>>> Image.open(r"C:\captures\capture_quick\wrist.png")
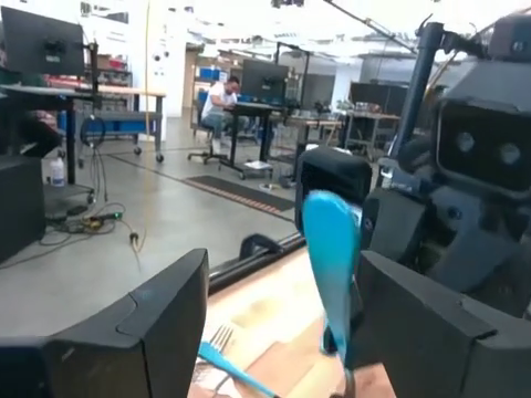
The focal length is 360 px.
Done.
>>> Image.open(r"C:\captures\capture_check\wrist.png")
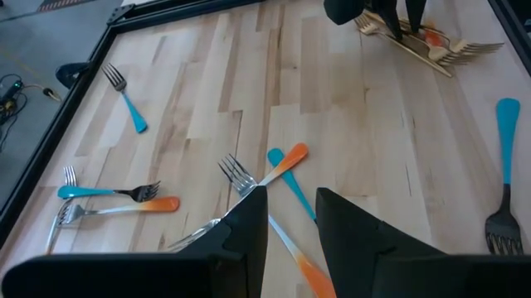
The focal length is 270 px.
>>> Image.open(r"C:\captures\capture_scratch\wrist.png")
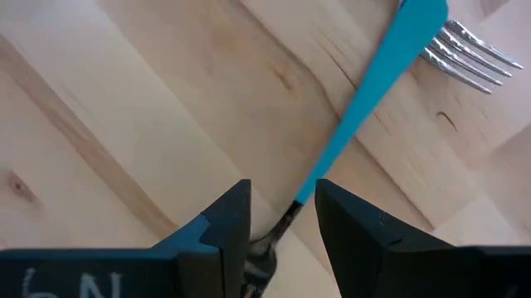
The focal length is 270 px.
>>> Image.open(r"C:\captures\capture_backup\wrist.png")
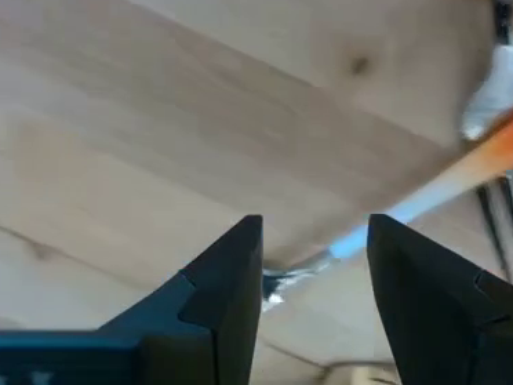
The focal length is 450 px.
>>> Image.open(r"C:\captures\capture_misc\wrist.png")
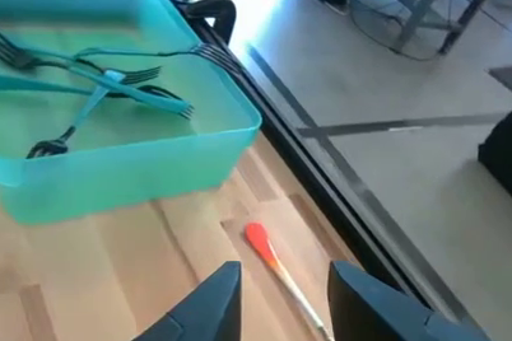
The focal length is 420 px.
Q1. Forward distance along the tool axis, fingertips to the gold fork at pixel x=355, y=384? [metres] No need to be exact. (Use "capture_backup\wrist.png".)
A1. In the gripper's forward direction, the gap from the tips to the gold fork at pixel x=355, y=384 measures 0.03 m.

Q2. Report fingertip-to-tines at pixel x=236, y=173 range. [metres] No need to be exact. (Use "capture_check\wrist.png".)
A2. The gap between the jaw tips and the tines at pixel x=236, y=173 is about 0.25 m.

